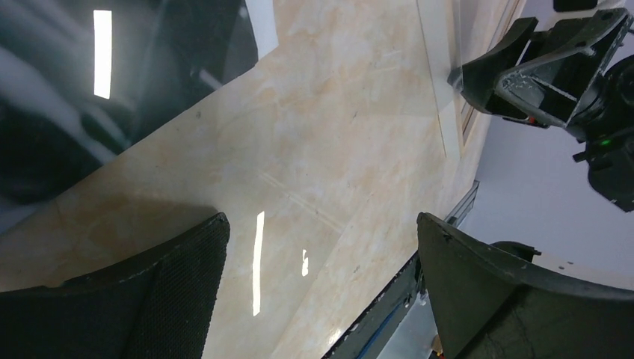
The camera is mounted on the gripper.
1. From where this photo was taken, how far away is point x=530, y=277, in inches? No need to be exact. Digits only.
3
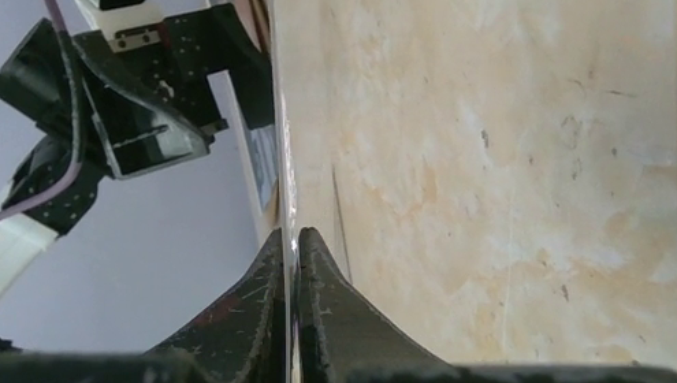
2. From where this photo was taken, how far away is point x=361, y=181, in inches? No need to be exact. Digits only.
14
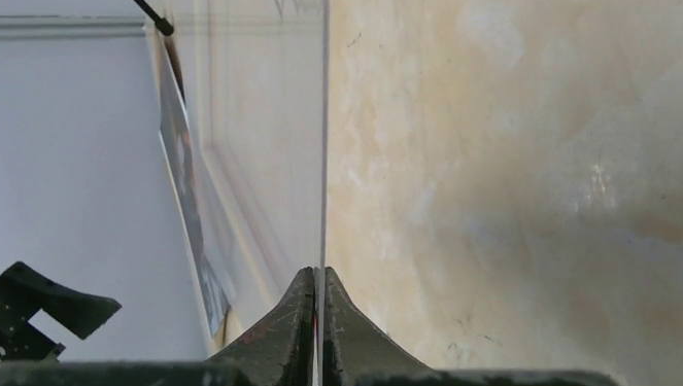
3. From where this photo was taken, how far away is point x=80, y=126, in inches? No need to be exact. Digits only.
32
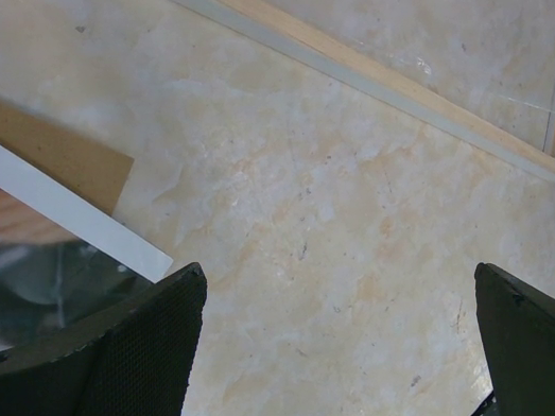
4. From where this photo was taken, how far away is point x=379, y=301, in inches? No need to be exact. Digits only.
13
